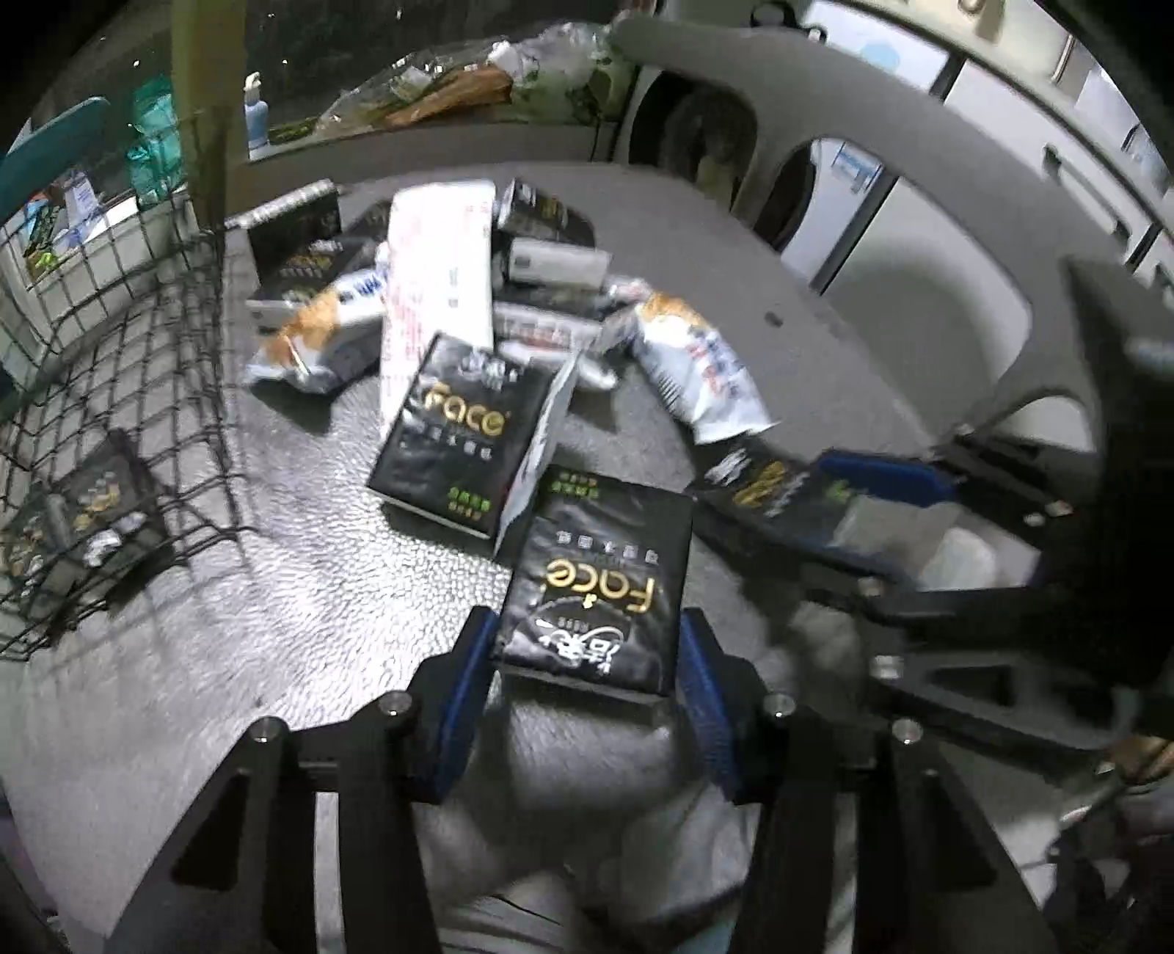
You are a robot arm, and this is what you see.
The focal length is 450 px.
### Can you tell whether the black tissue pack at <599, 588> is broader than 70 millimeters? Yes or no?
No.

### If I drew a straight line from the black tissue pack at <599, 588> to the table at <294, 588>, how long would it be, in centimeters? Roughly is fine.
11

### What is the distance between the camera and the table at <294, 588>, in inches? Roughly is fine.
5

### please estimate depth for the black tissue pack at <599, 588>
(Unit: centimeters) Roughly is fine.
11

